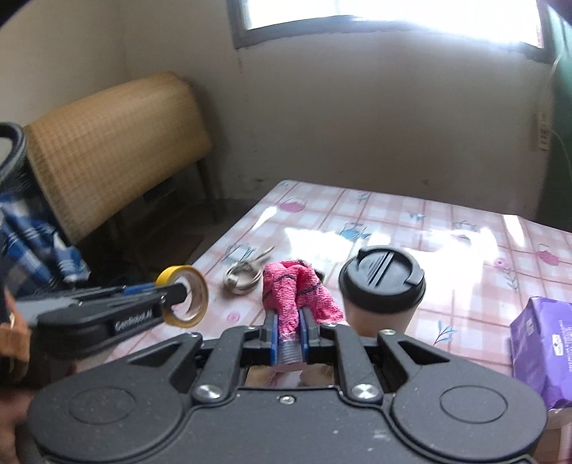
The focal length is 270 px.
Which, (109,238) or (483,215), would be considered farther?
(109,238)

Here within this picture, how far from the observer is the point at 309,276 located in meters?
0.144

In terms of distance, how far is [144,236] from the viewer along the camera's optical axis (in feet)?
4.333

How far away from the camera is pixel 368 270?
24.0cm

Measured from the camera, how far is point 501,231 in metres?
0.413

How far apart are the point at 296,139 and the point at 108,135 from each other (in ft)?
2.525

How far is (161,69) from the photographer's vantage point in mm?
1030

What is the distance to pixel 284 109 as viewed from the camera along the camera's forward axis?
40.30 inches

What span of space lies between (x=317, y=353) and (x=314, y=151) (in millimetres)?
1127

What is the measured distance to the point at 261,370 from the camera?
271 millimetres

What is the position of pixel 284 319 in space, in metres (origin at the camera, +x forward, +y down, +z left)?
(0.125, 0.032, 0.002)

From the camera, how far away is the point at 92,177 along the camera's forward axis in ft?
2.169

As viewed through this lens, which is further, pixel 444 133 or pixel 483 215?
pixel 444 133

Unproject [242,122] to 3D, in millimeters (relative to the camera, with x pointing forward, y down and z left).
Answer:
(1119, -605, 212)

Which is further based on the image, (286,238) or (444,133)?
(444,133)

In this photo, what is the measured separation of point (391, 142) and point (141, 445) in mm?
1138

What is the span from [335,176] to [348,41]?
603 millimetres
